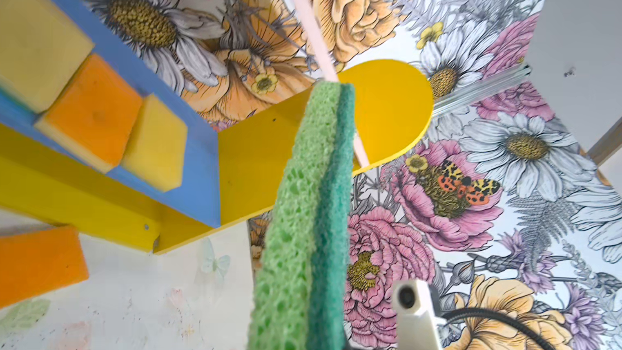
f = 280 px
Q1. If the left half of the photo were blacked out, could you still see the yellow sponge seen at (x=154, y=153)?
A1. no

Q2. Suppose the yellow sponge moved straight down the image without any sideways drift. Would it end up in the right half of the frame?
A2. no

